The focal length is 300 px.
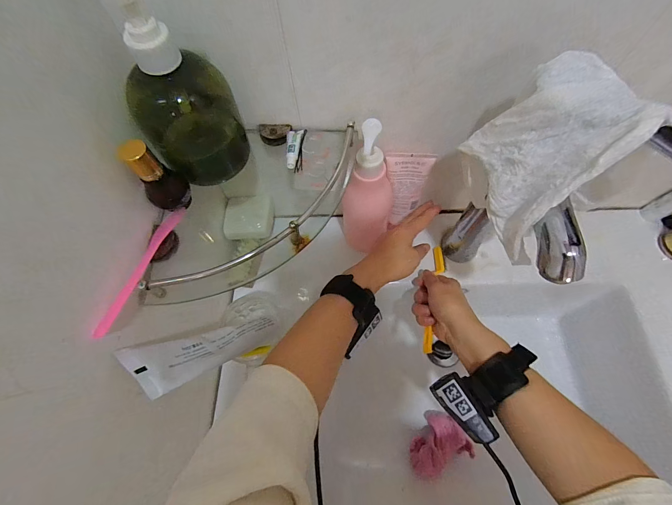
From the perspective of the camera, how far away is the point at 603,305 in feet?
1.547

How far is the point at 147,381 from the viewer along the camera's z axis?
0.230 m

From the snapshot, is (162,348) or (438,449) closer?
(162,348)

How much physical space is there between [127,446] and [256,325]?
0.518ft

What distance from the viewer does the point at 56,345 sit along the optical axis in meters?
0.195

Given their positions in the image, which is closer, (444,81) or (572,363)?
(444,81)

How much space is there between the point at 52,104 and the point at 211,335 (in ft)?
0.760

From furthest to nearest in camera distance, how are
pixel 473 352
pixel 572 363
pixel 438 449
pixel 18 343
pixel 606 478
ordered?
pixel 572 363 > pixel 438 449 > pixel 473 352 > pixel 606 478 > pixel 18 343

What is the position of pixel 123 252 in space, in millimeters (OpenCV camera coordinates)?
(-178, 0, 252)

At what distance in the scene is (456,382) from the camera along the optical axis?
1.051 feet

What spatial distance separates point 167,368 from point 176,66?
238mm

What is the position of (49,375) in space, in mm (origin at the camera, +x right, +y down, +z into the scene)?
(-183, 79, 192)

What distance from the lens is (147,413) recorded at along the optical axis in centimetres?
26.8

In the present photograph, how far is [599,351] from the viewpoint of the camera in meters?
0.478

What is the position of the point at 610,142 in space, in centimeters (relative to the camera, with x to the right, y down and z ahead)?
(18.8, -7.6, 20.6)

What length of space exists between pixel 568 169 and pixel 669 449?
43.0 cm

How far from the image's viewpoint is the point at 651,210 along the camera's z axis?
18.58 inches

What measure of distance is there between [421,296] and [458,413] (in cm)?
14.5

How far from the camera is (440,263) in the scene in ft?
1.484

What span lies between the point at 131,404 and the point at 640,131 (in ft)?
1.410

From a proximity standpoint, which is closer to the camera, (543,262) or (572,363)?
(543,262)

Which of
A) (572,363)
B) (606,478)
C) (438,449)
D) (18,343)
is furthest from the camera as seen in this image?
(572,363)

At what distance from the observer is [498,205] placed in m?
0.270
